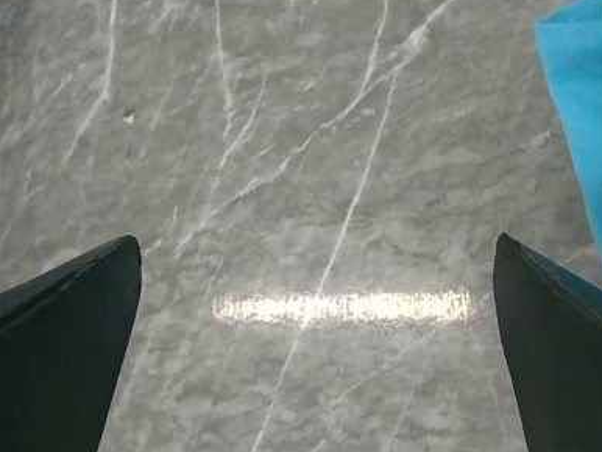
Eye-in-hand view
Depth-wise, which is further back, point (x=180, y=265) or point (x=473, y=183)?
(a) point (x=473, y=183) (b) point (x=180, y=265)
(b) point (x=180, y=265)
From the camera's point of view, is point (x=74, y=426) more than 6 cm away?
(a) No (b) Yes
(b) Yes
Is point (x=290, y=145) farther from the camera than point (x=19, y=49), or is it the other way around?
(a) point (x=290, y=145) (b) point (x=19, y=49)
(b) point (x=19, y=49)
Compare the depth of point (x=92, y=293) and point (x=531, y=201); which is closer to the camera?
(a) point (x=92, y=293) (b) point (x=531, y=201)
(a) point (x=92, y=293)
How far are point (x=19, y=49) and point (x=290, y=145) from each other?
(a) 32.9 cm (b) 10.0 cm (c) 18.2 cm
(a) 32.9 cm
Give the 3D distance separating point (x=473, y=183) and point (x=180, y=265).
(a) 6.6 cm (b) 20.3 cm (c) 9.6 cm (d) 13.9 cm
(b) 20.3 cm
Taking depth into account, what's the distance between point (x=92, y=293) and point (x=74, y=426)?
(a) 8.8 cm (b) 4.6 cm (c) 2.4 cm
(c) 2.4 cm
